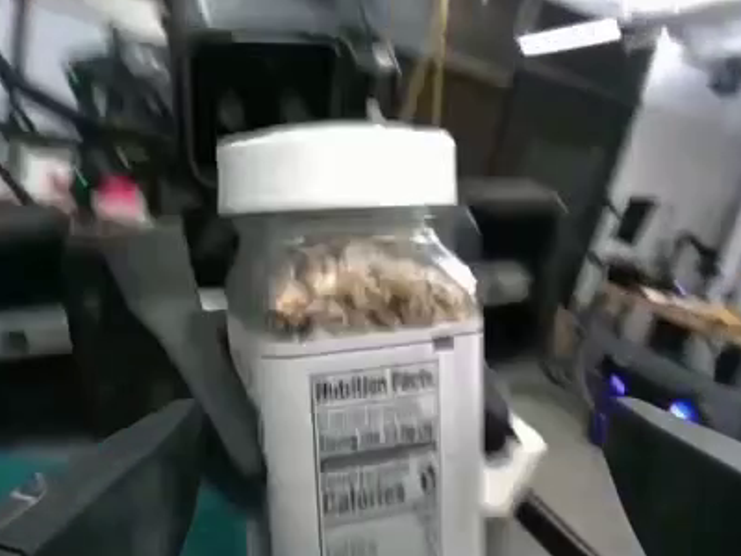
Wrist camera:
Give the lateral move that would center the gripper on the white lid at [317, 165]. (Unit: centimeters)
Left 1.8 centimeters
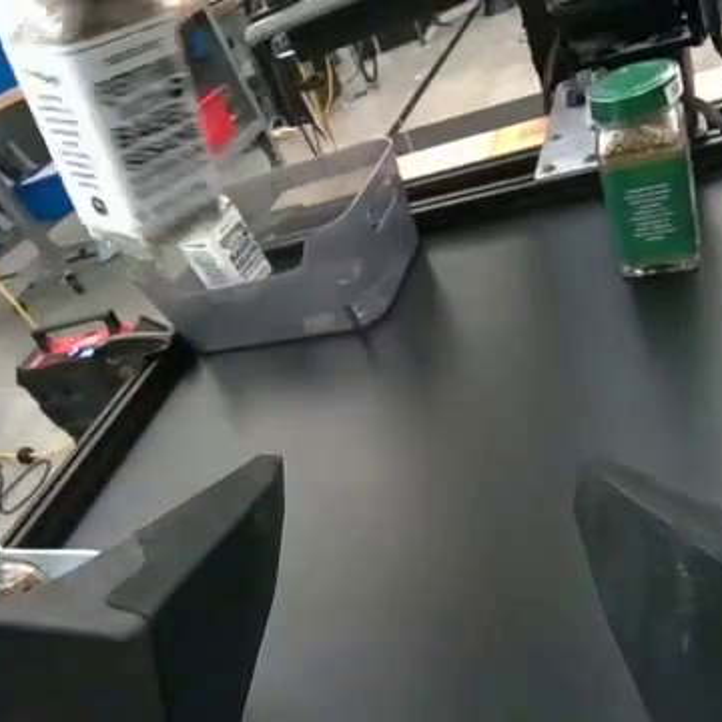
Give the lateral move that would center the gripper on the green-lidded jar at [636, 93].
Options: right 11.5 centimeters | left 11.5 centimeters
right 11.5 centimeters
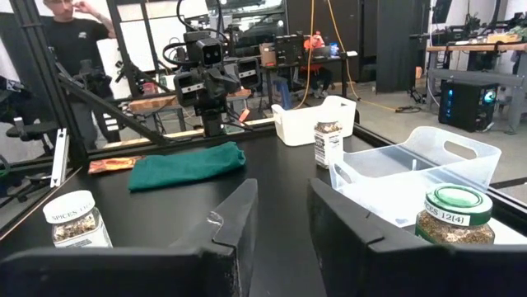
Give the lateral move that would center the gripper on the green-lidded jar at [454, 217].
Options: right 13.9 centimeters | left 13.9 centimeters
right 13.9 centimeters
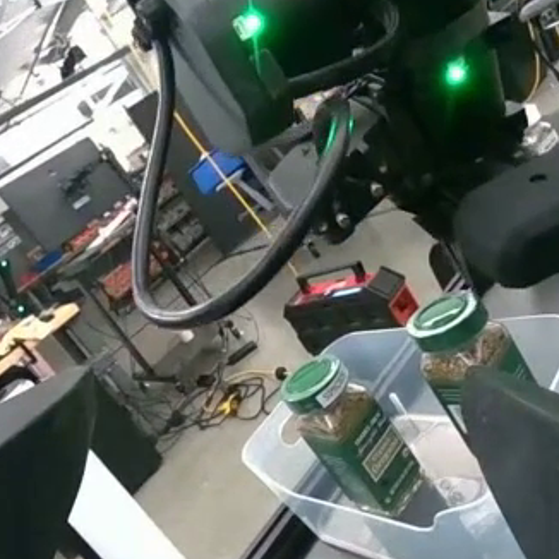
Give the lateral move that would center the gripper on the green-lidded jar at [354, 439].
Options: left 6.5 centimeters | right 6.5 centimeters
right 6.5 centimeters
